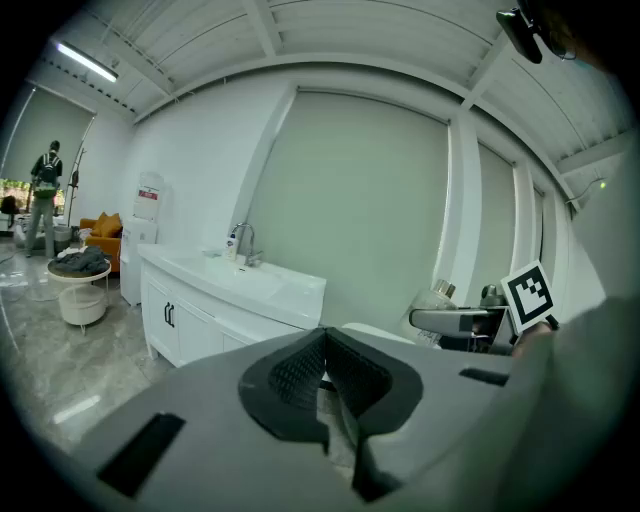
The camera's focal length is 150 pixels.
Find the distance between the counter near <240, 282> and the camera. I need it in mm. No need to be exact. Approximately 802mm
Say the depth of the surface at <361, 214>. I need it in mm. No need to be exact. Approximately 1069mm
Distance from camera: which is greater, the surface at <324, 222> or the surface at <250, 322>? The surface at <324, 222>
